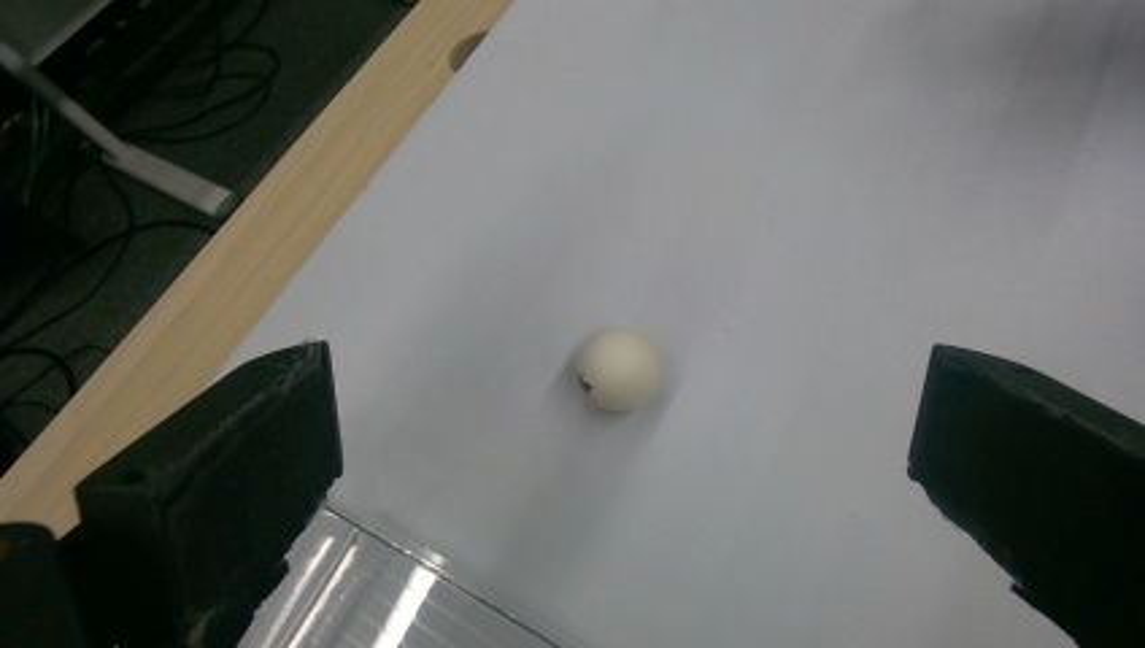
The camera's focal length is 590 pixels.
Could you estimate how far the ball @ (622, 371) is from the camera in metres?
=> 0.273 meters.
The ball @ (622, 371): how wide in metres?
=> 0.046 meters.
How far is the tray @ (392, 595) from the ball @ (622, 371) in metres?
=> 0.153 meters.
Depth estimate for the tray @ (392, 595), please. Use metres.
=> 0.278 meters.
